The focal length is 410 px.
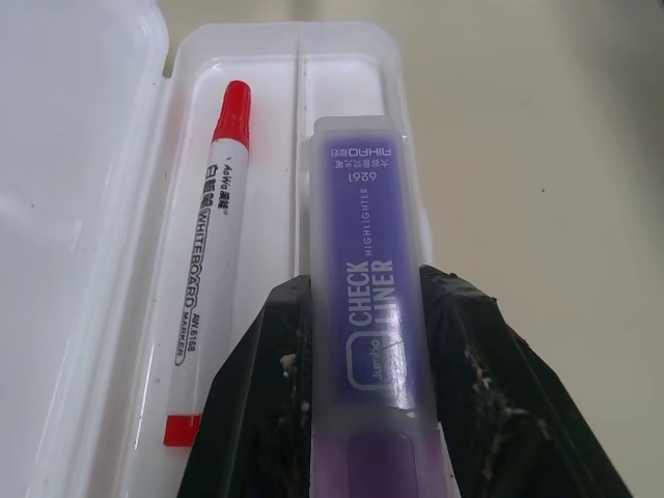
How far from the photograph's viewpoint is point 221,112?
157 millimetres

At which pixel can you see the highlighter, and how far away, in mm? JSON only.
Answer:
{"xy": [367, 280], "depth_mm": 87}

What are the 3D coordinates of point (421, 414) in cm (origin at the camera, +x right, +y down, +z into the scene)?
(1.7, 3.1, 7.8)

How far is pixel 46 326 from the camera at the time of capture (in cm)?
10.5

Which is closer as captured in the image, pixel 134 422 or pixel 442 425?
pixel 442 425

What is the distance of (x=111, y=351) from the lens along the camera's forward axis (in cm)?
11.9

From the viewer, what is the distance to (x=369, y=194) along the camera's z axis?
9.7cm

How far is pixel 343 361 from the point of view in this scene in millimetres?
80

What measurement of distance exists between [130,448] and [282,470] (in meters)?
0.076

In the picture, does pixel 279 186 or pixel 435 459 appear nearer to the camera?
pixel 435 459

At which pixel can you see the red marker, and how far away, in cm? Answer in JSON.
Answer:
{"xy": [209, 270], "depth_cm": 12.7}

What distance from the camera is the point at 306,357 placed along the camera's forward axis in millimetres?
74

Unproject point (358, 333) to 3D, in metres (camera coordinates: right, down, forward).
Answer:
(0.005, 0.016, 0.082)

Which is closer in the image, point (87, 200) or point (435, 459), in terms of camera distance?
point (435, 459)

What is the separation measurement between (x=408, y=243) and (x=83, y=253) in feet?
0.305

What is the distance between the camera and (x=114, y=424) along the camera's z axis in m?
0.114

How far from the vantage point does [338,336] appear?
82mm

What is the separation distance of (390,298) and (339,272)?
0.012m

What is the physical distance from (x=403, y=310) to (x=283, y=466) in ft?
0.124
